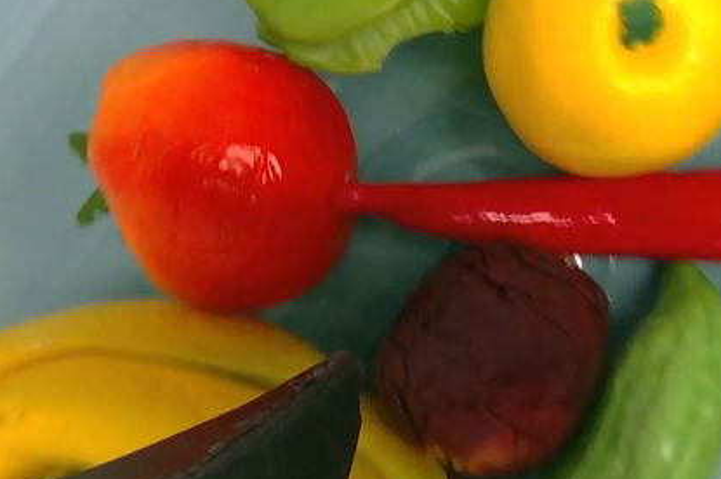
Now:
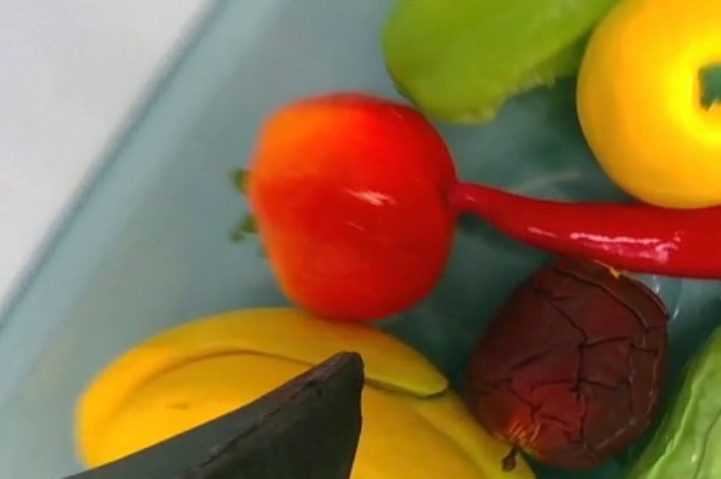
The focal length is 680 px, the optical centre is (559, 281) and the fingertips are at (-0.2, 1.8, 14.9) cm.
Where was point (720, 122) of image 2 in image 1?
[645, 68]
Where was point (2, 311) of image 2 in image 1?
out of view
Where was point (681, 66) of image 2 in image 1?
[600, 3]
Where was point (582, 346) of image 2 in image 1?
[510, 339]
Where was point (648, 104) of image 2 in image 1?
[564, 49]
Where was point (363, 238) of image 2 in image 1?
[243, 212]
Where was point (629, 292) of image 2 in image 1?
[554, 278]
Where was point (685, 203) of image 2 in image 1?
[608, 171]
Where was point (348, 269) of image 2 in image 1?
[224, 249]
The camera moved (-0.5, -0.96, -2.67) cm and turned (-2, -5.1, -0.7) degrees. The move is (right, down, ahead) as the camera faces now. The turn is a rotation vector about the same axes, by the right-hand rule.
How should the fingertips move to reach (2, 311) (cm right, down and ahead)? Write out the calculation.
In image 1: out of view, so can't triangulate
Depth ≈ 23.1 cm
Right of the camera ≈ -19.2 cm
Down from the camera ≈ 1.1 cm
Offset = (right, down, depth) − fingertips = (-19.2, 1.1, 23.1) − (-0.2, 1.8, 14.9) = (-19.0, -0.7, 8.2) cm
If I closed now, would that point be between the fingertips? no
